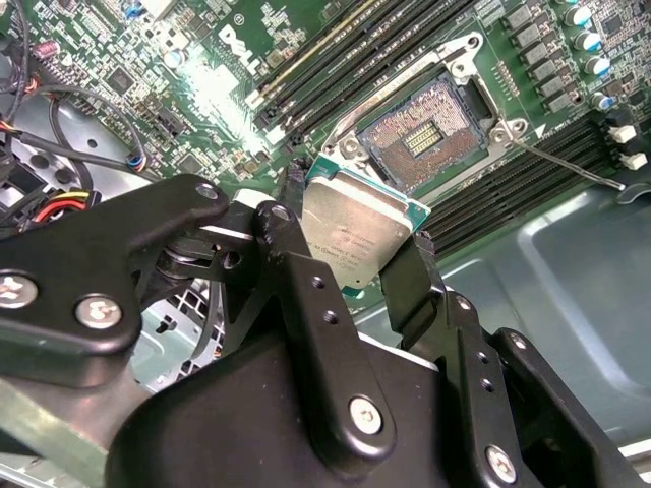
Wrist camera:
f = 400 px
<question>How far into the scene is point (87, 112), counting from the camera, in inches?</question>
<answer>9.1 in, roughly.</answer>
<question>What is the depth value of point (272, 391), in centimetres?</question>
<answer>Maybe 6.7 cm.</answer>
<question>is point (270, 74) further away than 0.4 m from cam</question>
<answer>No.</answer>
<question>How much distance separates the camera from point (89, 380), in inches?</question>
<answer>Its depth is about 2.4 in.</answer>
